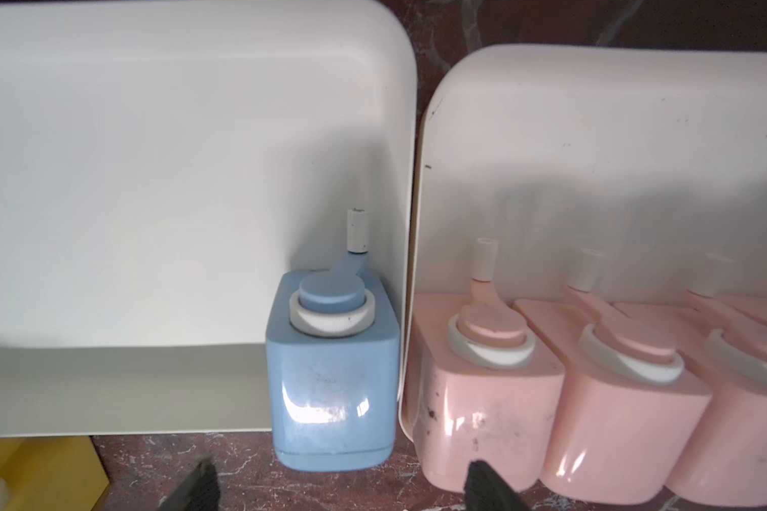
Q: In a swap of the pink sharpeners @ (x=483, y=394) and the blue sharpener @ (x=332, y=389), is the pink sharpeners @ (x=483, y=394)'s trip across the image toward the right or left?
A: left
Q: If someone wants the gripper to back off from the pink sharpeners @ (x=483, y=394), which way, left or right, should they move it in the camera's view?
A: left
